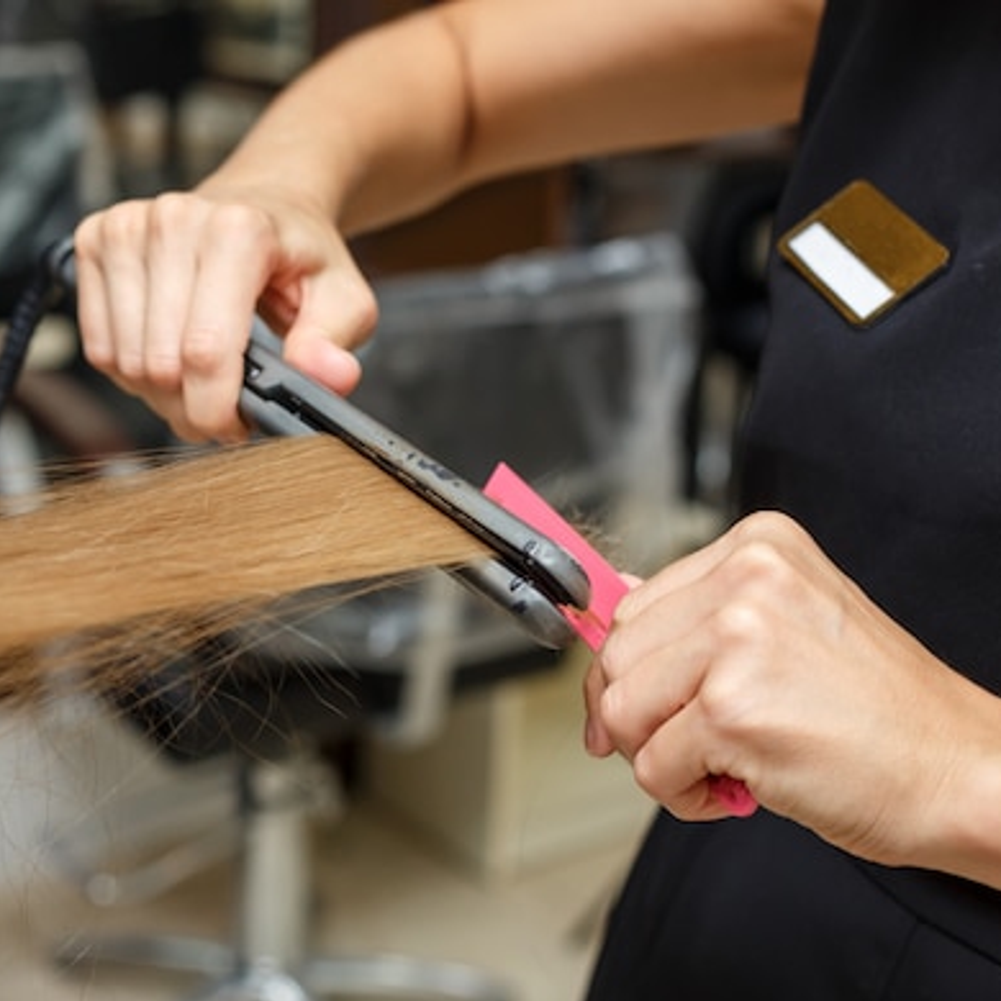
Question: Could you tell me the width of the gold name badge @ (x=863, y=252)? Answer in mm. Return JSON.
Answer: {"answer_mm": 55}

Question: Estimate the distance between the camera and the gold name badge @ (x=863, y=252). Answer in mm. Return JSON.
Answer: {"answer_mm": 851}

